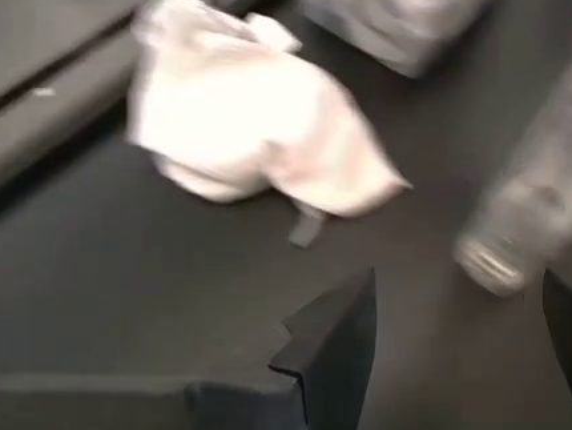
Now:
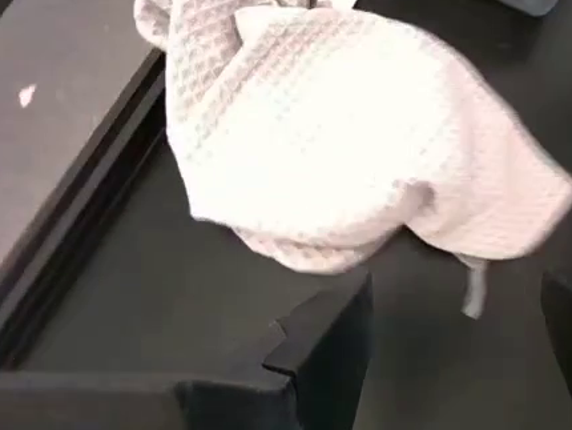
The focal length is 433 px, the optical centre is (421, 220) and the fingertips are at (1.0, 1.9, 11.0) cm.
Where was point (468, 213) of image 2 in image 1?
[311, 174]
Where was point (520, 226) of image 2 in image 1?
[349, 193]
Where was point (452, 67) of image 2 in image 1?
[331, 91]
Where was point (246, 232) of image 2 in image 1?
[168, 159]
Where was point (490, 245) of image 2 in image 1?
[323, 200]
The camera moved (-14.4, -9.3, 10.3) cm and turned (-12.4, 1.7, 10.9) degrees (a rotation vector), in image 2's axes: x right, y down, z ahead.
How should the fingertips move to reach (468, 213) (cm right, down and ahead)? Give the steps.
Match in image 1: (311, 174)
Lens distortion: small
Corrected for the turn = (311, 174) rotated by (12.4, -1.7, -10.9) degrees = (276, 100)
Parallax in x = 276 − 468 = -192 px
Pixels from centre = 276 − 421 = -145 px
Depth = (focal length × move right − pixels from centre × move ahead) / parallax = (433 × (-14.4) − (-145) × 10.3) / (-192) = (-6235.2 − (-1493.5)) / (-192) = -4741.7 / (-192) = 24.7 cm
Right of the camera = (x − centre x) × depth / focal length = (468 − 421) × 24.7 / 433 = 2.7 cm
Down from the camera = (y − centre y) × depth / focal length = (213 − 220) × 24.7 / 433 = -0.4 cm
Offset = (right, down, depth) − fingertips = (2.7, -0.4, 24.7) − (1.0, 1.9, 11.0) = (1.7, -2.3, 13.7) cm
Between the fingers? no
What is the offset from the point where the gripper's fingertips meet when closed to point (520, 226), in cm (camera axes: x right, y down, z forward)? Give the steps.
Match in image 1: (349, 193)
Lens distortion: small
Corrected for the turn = (349, 193) rotated by (12.4, -1.7, -10.9) degrees = (320, 113)
Parallax in x = 320 − 520 = -200 px
Pixels from centre = 320 − 421 = -101 px
Depth = (focal length × move right − pixels from centre × move ahead) / parallax = (433 × (-14.4) − (-101) × 10.3) / (-200) = (-6235.2 − (-1040.3)) / (-200) = -5194.9 / (-200) = 26.0 cm
Right of the camera = (x − centre x) × depth / focal length = (520 − 421) × 26.0 / 433 = 5.9 cm
Down from the camera = (y − centre y) × depth / focal length = (226 − 220) × 26.0 / 433 = 0.4 cm
Offset = (right, down, depth) − fingertips = (5.9, 0.4, 26.0) − (1.0, 1.9, 11.0) = (4.9, -1.5, 15.0) cm
Between the fingers? no
